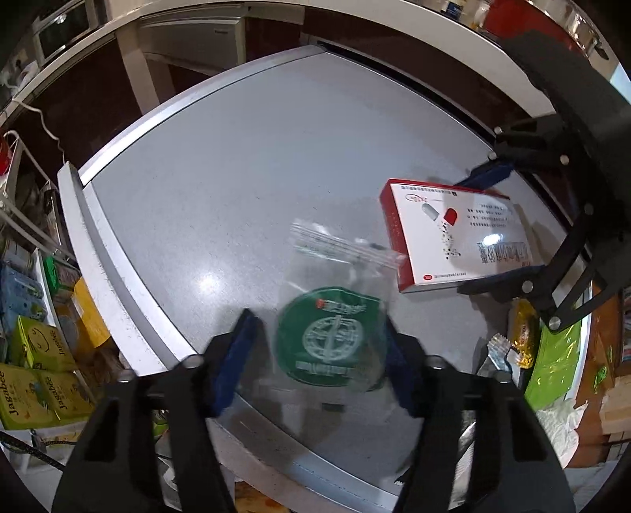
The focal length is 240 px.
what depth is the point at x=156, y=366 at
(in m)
0.089 m
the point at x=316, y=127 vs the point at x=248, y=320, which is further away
The point at x=316, y=127
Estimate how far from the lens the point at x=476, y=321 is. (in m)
0.134 m
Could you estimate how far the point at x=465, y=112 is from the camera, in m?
0.212 m
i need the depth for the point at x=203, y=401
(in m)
0.061 m
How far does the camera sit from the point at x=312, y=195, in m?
0.156 m
